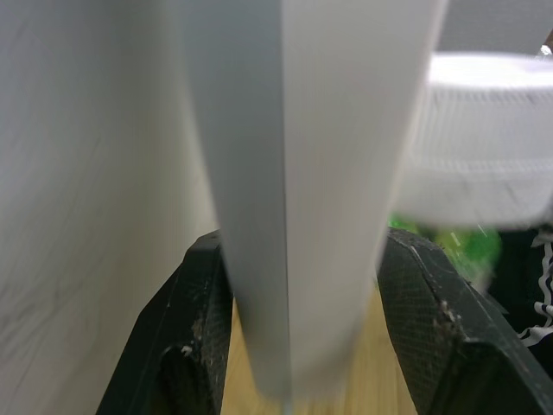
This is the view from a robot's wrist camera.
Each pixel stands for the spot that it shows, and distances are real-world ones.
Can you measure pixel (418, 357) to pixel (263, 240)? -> 4 cm.
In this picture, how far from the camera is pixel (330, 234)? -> 6 cm.
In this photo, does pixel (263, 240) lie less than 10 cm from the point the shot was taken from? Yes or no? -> Yes.
